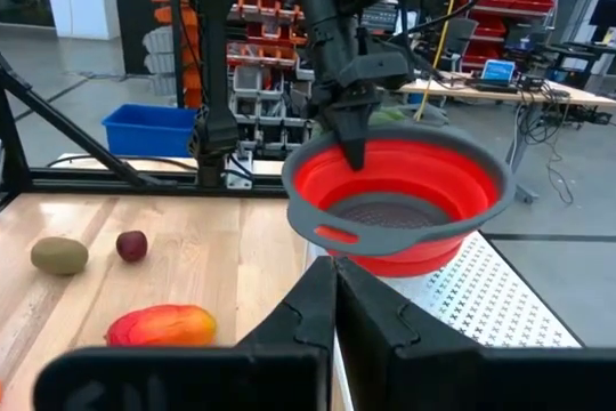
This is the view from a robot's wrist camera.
The red colander: how wide (millimeters)? Roughly is fine. Format: JSON

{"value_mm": 188}

Which is nearer in depth, the red colander or the olive-brown fruit at 58,257? Format: JSON

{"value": "red colander"}

